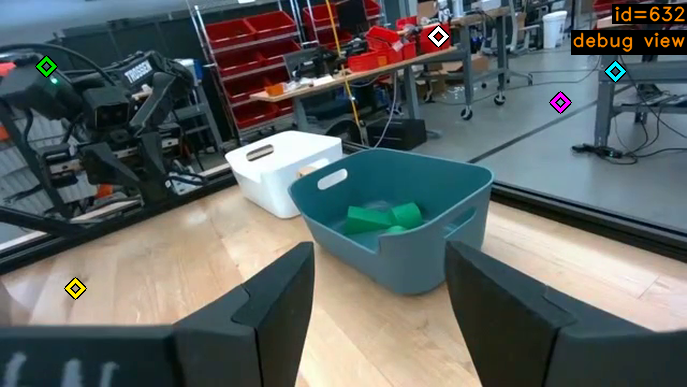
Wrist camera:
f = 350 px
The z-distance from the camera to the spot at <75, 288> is 1.5 ft.
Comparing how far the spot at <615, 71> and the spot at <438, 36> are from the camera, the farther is the spot at <438, 36>.
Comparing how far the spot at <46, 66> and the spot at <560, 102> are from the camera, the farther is the spot at <560, 102>.
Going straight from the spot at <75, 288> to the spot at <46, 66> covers 1.0 ft.
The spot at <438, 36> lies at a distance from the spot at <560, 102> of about 4.7 ft.
